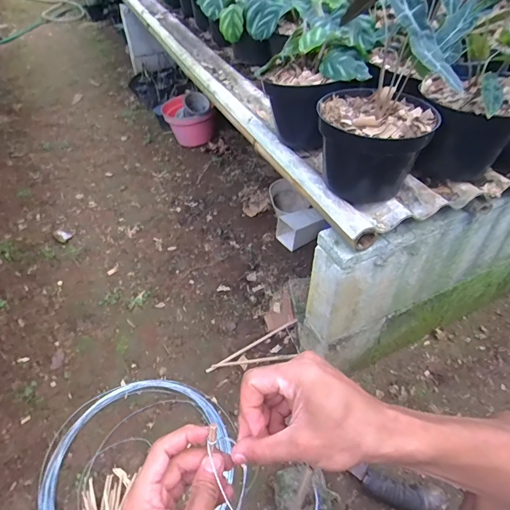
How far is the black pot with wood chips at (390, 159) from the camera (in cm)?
60.5
